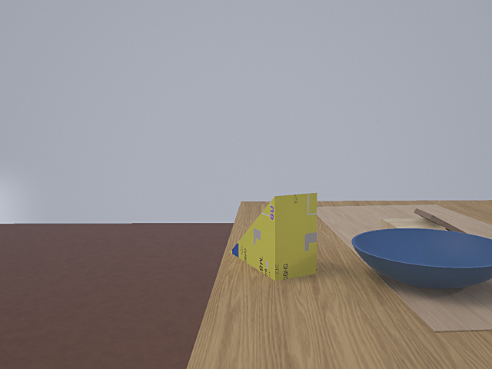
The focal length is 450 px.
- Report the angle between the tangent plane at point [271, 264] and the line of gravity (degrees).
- 0 degrees
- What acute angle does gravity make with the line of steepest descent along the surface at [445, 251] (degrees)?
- 52 degrees
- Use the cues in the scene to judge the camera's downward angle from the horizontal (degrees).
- 7 degrees
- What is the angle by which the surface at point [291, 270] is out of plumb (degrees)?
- 0 degrees
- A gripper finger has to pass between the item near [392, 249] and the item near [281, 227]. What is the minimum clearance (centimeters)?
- 4.2 centimeters
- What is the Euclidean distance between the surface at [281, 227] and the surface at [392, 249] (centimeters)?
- 17.3 centimeters
